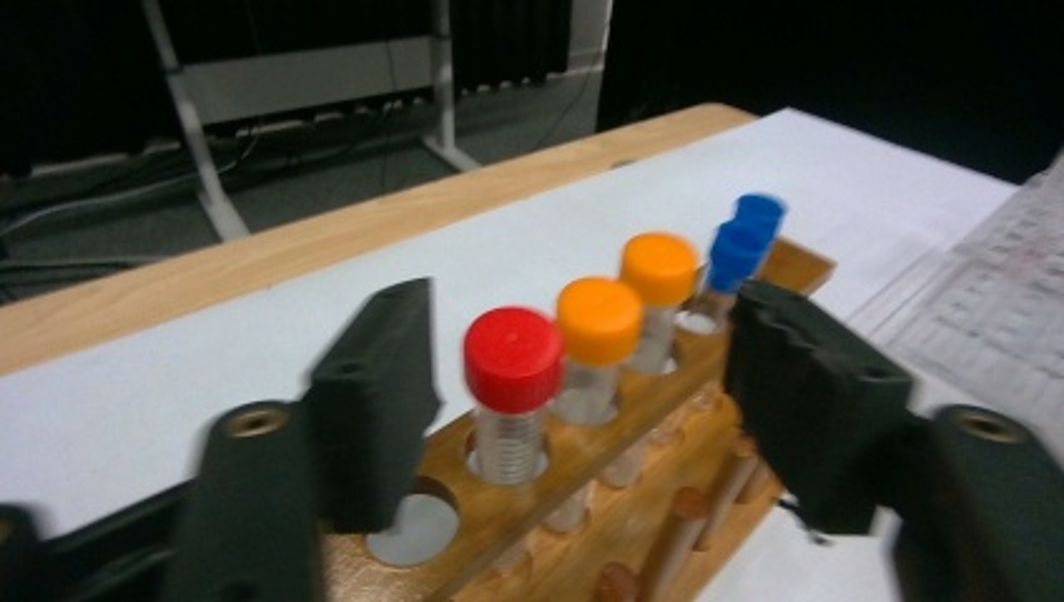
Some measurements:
Query: If the items were listed from top to bottom as they appear in the image, would the red cap at pixel (x=510, y=347) come before the blue cap at pixel (x=736, y=252)?
Result: no
Query: Which side of the blue cap at pixel (x=736, y=252), left or right in the camera view, faces away from the red cap at pixel (x=510, y=347)?
Result: right
Query: Which side border of the image, left or right, has more space between it and the blue cap at pixel (x=736, y=252)?
Result: left
